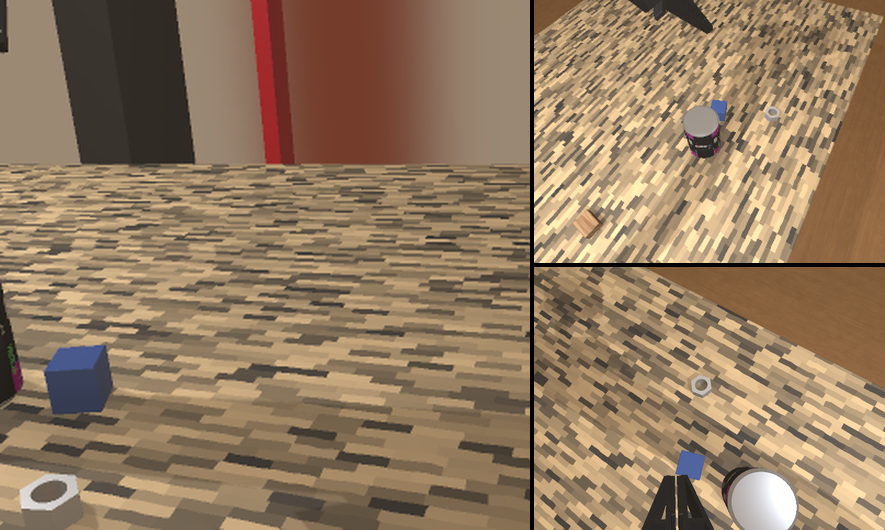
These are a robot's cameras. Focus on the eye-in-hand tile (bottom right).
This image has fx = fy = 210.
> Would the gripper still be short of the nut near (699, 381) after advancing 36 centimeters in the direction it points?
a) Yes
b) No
b
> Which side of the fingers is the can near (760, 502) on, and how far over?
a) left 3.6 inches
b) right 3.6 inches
b
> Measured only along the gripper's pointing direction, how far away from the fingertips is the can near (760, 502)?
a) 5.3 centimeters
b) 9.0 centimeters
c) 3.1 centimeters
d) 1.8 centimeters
b
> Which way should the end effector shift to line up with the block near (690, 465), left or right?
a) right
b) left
a
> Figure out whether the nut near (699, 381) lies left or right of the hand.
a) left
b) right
b
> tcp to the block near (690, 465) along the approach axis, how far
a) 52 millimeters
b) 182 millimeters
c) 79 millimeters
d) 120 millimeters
b
